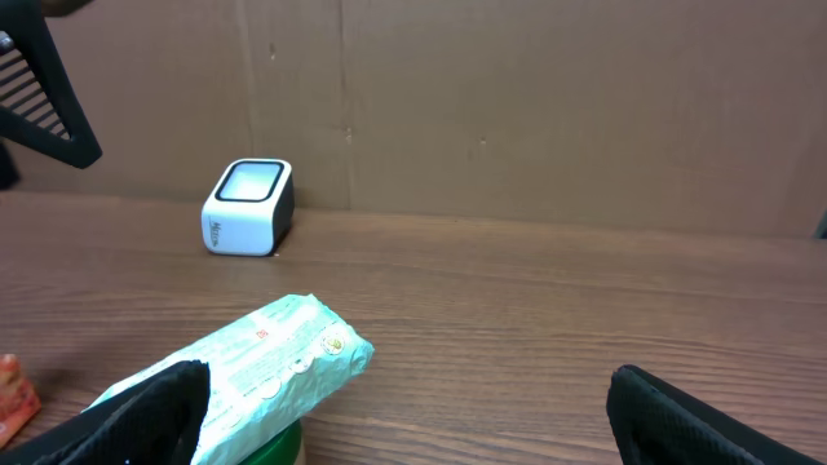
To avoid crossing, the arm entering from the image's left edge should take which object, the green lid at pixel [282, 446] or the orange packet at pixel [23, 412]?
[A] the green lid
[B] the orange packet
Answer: [B] the orange packet
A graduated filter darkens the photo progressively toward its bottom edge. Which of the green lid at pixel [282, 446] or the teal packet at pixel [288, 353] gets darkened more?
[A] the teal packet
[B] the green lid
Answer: [B] the green lid
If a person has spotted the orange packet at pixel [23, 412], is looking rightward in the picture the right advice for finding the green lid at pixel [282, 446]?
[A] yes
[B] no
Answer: [A] yes
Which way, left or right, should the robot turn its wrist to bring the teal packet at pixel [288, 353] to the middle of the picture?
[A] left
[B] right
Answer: [A] left
